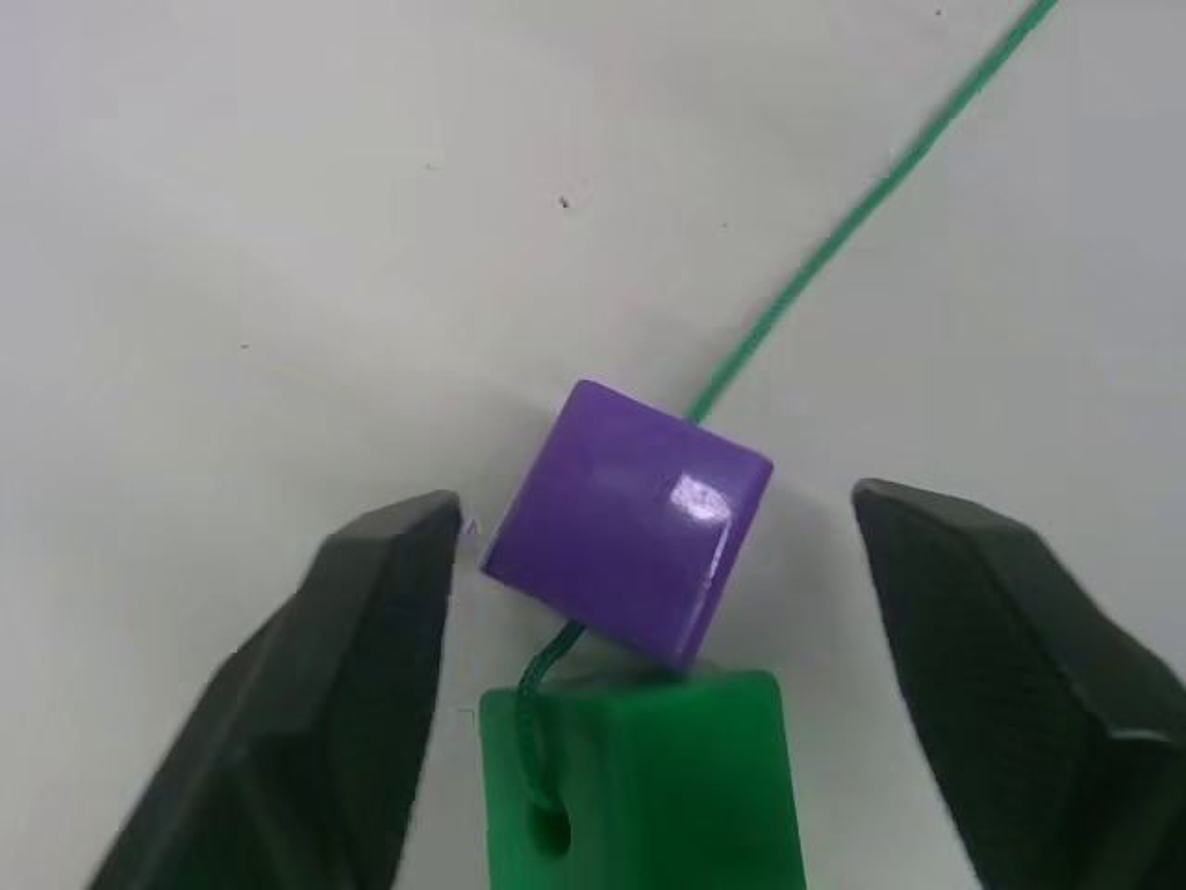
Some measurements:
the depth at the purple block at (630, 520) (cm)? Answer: 9.5 centimeters.
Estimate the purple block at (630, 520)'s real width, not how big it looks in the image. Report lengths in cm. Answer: 2.9 centimeters.
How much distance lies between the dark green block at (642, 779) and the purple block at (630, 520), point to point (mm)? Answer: 31 millimeters.
